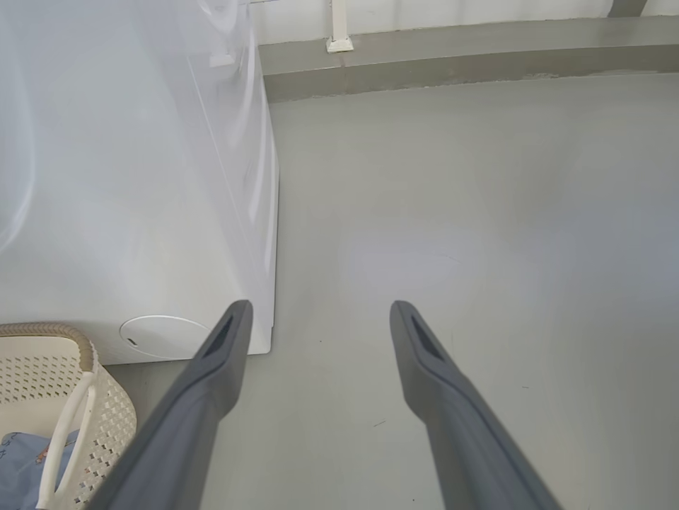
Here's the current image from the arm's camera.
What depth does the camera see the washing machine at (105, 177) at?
0.208 m

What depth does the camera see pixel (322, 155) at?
0.706 m

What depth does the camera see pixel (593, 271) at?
0.493 m

